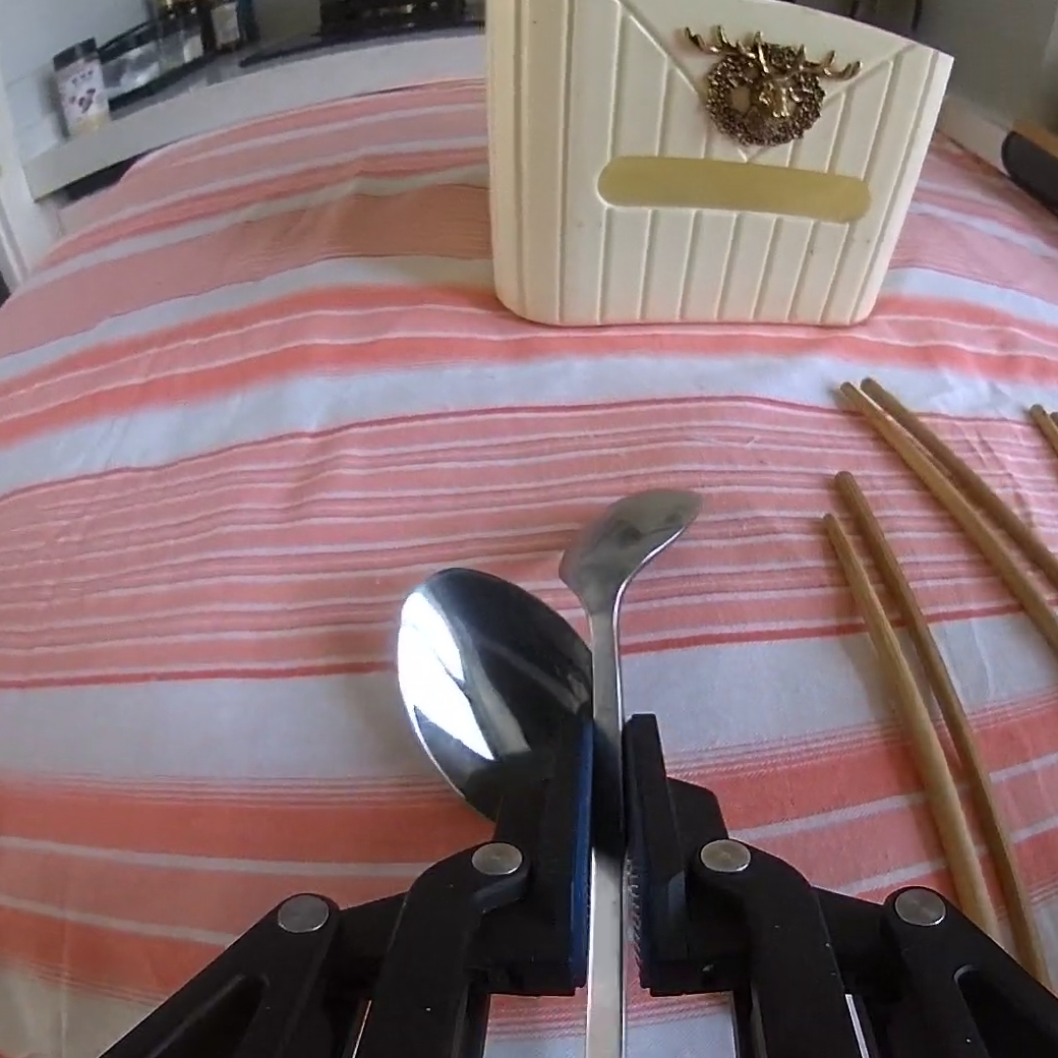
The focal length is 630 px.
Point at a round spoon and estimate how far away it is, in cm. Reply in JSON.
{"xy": [491, 669], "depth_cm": 11.2}
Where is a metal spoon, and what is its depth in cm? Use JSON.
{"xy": [638, 527], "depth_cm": 16.0}
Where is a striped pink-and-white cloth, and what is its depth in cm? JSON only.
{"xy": [107, 715], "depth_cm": 12.1}
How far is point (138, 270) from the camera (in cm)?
24.2
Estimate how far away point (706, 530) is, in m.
0.164
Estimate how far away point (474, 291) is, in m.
0.223
